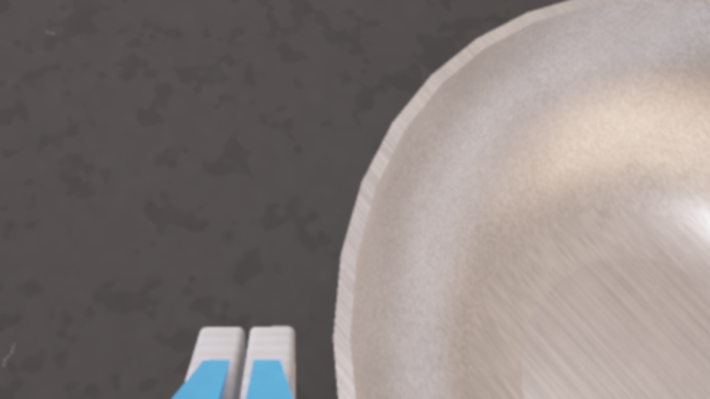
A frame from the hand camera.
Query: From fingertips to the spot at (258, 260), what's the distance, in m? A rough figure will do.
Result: 0.06
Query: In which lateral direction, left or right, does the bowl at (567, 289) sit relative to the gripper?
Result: right
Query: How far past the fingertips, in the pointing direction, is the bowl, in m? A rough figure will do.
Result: 0.06
